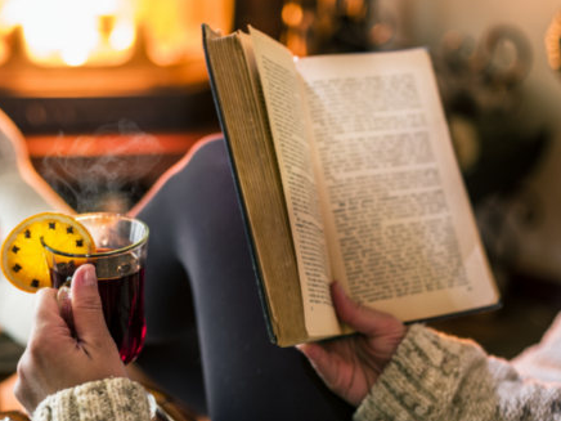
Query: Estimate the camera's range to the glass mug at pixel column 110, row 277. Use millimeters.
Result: 657 millimeters
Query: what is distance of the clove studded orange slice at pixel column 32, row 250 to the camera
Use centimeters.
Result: 67 centimeters
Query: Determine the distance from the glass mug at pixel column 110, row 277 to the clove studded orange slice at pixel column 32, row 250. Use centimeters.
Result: 6 centimeters
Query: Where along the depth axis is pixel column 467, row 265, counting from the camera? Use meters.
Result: 0.77 meters
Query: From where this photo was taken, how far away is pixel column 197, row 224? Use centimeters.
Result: 82 centimeters
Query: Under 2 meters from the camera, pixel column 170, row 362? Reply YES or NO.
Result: YES
